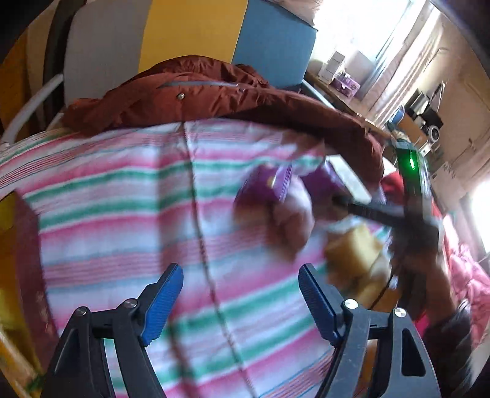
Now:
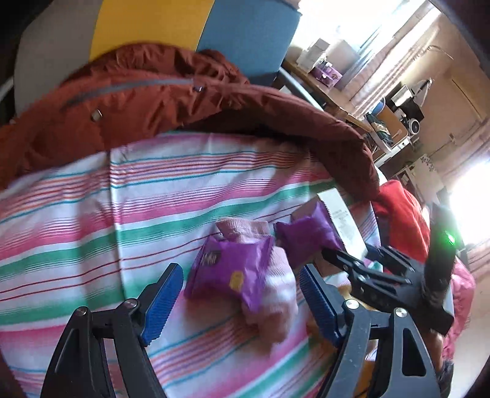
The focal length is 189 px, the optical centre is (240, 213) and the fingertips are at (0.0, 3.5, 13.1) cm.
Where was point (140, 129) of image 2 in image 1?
[206, 110]
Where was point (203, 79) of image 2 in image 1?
[244, 85]
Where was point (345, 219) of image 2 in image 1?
[349, 176]
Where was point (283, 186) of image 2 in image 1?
[303, 156]
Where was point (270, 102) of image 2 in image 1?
[291, 100]
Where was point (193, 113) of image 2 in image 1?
[240, 105]
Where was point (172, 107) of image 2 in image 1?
[226, 100]
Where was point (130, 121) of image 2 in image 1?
[200, 104]
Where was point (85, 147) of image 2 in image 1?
[168, 116]
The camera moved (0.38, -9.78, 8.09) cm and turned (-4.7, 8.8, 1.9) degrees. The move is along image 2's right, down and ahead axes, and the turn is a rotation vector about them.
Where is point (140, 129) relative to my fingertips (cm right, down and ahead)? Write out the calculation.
Same point in image 1: (206, 110)
Lens distortion: too large to triangulate
Depth ≈ 16.5 cm
Right of the camera ≈ -10.6 cm
Down from the camera ≈ -8.9 cm
From the fingertips = (right, down, depth) - fingertips = (-10.6, -8.9, 16.5) - (0.0, 3.5, 13.1) = (-10.6, -12.4, 3.4) cm
Is that point where the fingertips would close? no
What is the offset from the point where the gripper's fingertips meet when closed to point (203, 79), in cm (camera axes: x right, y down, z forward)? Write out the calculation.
Same point in image 1: (244, 85)
Lens distortion: too large to triangulate
Depth ≈ 20.9 cm
Right of the camera ≈ -5.2 cm
Down from the camera ≈ -18.6 cm
From the fingertips = (right, down, depth) - fingertips = (-5.2, -18.6, 20.9) - (0.0, 3.5, 13.1) = (-5.2, -22.1, 7.8) cm
Is that point where the fingertips would close? no
